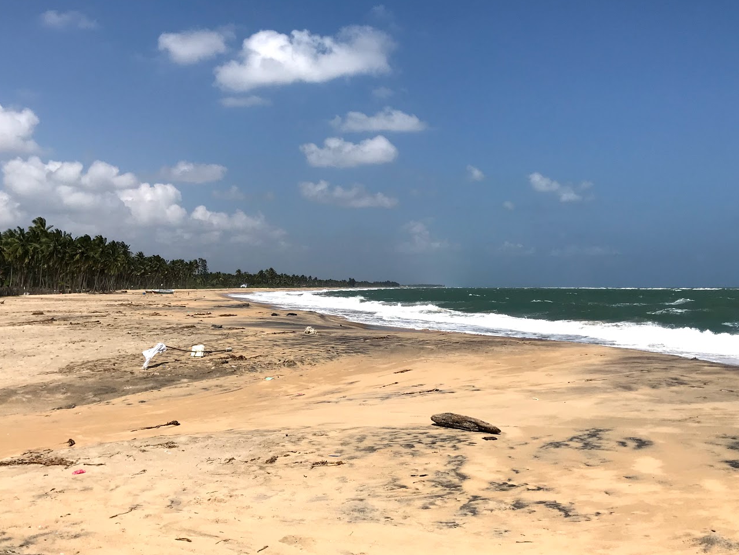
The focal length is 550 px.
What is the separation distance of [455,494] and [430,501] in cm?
36

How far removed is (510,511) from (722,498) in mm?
2425

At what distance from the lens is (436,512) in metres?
6.09

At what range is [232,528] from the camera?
559cm

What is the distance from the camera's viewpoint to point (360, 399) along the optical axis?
13003 millimetres

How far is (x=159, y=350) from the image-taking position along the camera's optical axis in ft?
57.1

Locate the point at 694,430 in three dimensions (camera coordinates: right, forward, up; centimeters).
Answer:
(535, 947, -252)

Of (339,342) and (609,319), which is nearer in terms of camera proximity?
(339,342)

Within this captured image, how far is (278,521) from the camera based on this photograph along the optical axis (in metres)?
5.84

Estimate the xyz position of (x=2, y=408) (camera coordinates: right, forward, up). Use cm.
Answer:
(-843, 1214, -300)

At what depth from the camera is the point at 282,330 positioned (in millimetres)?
28875

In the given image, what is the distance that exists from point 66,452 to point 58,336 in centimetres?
1652

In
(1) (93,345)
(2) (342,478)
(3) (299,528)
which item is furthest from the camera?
(1) (93,345)

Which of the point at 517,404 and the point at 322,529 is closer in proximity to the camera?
the point at 322,529

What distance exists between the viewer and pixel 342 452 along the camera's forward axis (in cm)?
816

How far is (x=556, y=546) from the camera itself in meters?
5.39

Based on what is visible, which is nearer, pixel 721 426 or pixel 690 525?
pixel 690 525

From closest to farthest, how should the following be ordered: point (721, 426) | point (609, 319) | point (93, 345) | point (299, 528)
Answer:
1. point (299, 528)
2. point (721, 426)
3. point (93, 345)
4. point (609, 319)

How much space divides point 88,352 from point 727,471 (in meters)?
18.3

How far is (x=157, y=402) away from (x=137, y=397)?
0.96 meters

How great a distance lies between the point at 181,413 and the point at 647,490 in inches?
357

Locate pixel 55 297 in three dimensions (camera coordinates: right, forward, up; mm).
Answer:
(-42524, 71723, -2755)

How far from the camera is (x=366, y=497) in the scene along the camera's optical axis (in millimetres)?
6499
